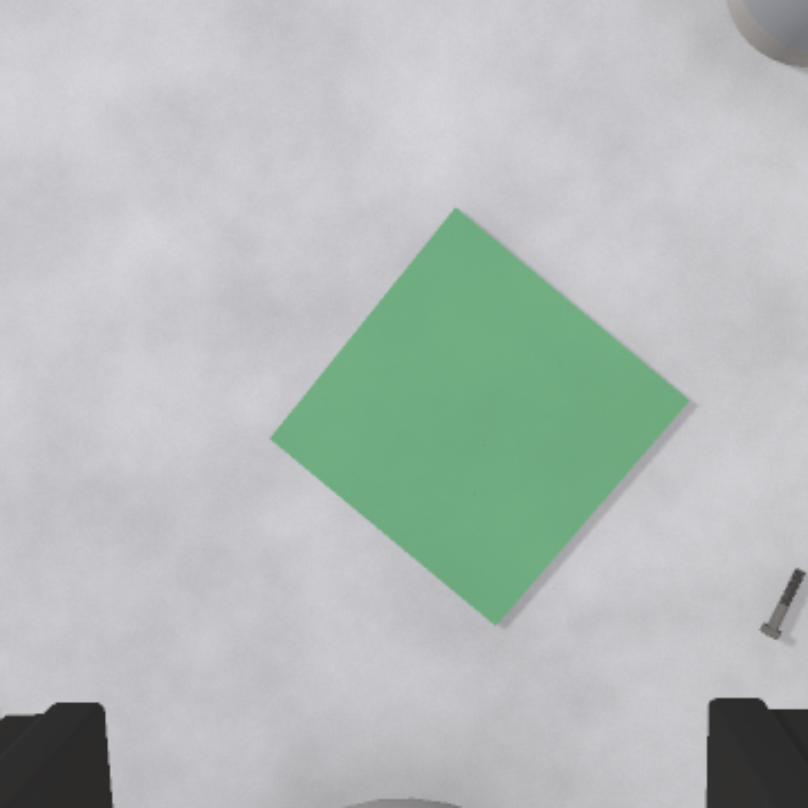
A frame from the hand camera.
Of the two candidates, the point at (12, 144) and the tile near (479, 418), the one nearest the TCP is the tile near (479, 418).
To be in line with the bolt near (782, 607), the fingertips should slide 11.2 cm to the right.
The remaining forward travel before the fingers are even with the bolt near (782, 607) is 18.9 cm.
